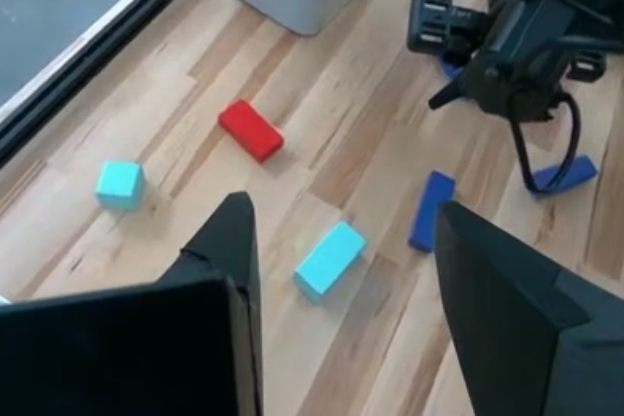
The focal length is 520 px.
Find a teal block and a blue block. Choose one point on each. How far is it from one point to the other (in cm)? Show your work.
Teal block: at (121, 180), depth ≈ 41.9 cm
Blue block: at (338, 246), depth ≈ 42.4 cm
Gap across the image ≈ 18.6 cm
Depth gap = 42.4 − 41.9 = 0.5 cm
Distance = √(gap across the image² + depth gap²) = √(18.6² + 0.5²) = 18.6 cm
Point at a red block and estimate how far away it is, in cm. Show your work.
Location: (240, 119)
Edges: (227, 108), (274, 152)
Apparent span = √((274 − 227)² + (152 − 108)²) = 64 px
Physical span ≈ 6.2 cm
Depth = focal length × physical span / apparent span = 520 × 6.2 / 64 = 50.4 cm
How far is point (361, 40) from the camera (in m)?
0.576
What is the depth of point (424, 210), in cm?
47.5
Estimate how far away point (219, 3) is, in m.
0.566
